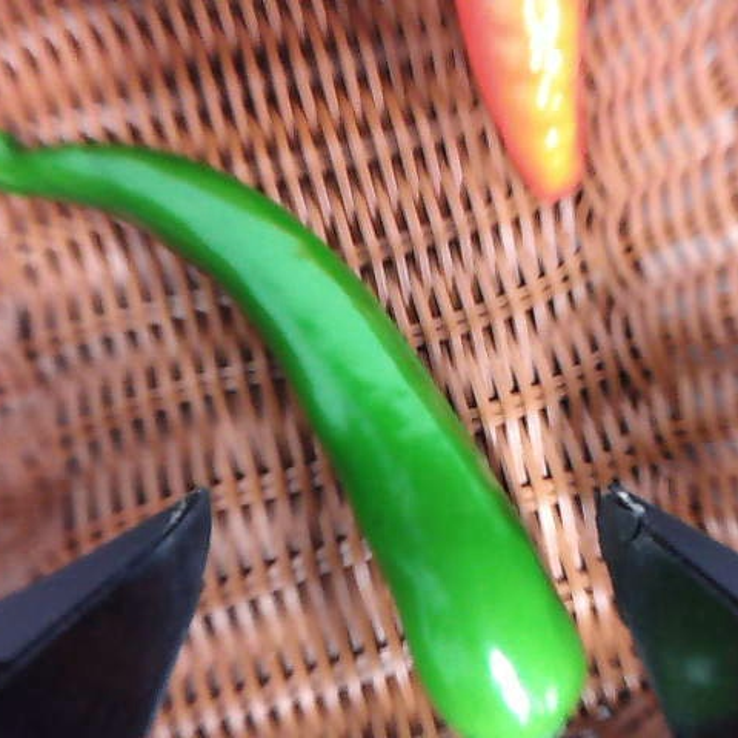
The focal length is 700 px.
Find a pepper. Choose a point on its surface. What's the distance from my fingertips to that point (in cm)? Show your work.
Where the fingertips would meet: at (407, 511), depth ≈ 13.3 cm
Pepper: at (349, 392), depth ≈ 13.0 cm
Forward = object depth - fingertip depth = 13.0 - 13.3 = -0.3 cm
Right of the fingertips ≈ -1.1 cm
Down from the fingertips ≈ -2.3 cm
Distance = √(forward² + right² + down²) = √((-0.3)² + (-1.1)² + (-2.3)²) = 2.6 cm
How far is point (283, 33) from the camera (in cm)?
16.5
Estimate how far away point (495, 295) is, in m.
0.16
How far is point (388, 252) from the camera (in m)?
0.16
